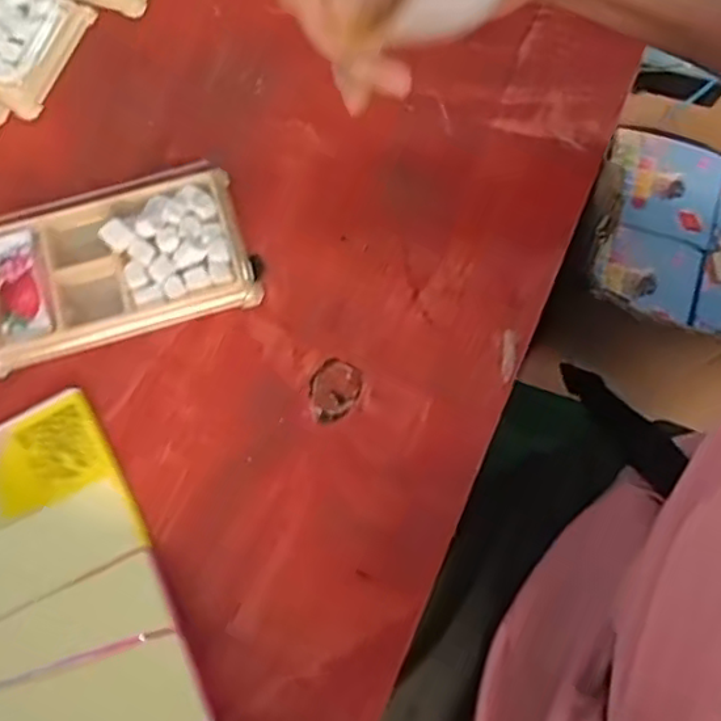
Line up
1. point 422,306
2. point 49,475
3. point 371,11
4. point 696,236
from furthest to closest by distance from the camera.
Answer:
point 696,236, point 422,306, point 49,475, point 371,11

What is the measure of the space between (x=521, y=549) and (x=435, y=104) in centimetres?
26.5

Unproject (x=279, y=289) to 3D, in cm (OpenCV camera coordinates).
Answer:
(-4.2, -3.6, 37.7)

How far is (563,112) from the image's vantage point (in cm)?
41.5

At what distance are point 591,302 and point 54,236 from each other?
538mm

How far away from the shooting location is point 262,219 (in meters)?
0.39

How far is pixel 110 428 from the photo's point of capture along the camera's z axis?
347 mm

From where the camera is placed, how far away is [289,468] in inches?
13.76

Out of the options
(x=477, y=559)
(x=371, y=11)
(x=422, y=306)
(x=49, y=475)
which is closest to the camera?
(x=371, y=11)

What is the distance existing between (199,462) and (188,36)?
253mm

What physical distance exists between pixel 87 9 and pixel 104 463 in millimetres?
268

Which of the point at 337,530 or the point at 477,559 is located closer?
the point at 337,530

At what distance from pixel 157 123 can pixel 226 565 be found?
242 mm

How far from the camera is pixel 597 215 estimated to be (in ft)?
2.58

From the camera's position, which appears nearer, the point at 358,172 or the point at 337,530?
the point at 337,530

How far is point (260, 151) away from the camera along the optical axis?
40.5 centimetres

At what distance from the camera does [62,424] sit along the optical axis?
0.34 m

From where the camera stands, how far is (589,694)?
1.113ft

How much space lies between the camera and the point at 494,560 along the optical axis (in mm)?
452

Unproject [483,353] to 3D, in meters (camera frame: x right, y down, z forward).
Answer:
(0.059, -0.004, 0.371)

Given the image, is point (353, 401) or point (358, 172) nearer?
point (353, 401)

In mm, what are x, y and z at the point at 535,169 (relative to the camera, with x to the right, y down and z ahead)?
(92, -101, 401)

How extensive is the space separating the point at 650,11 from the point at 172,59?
25.4 cm
